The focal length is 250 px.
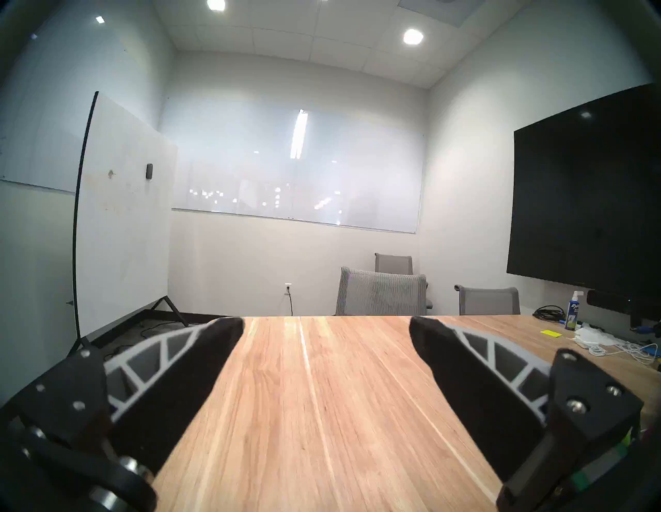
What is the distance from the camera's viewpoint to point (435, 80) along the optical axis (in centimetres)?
268.0

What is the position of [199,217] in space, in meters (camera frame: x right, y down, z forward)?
(-1.382, -0.400, 2.582)

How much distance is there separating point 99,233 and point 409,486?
1.98 m

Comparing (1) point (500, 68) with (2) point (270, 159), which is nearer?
(1) point (500, 68)

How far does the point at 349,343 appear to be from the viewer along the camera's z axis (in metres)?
0.75

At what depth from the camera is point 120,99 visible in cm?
168.1

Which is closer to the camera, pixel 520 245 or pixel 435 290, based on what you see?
pixel 520 245

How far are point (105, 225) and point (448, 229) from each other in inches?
111.18

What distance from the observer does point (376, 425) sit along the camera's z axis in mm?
402

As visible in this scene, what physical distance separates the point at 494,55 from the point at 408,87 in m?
1.22

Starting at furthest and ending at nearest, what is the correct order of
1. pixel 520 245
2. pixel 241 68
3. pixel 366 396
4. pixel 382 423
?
pixel 241 68, pixel 520 245, pixel 366 396, pixel 382 423

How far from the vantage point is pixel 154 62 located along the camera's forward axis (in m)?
2.01

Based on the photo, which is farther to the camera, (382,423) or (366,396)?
(366,396)

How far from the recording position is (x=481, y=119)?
200.6cm

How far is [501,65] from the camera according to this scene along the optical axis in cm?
170.5

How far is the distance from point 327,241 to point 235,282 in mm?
1106

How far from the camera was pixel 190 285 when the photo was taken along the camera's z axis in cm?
260.9

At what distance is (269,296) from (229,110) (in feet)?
6.79

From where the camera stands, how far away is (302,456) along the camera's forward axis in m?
0.32

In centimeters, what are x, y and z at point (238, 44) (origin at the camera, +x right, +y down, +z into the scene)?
(-97.2, -225.5, 233.2)

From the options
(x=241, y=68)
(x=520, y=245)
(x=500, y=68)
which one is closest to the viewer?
(x=520, y=245)

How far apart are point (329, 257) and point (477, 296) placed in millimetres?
1742

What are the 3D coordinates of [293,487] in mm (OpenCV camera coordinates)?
(-44, 288, 267)
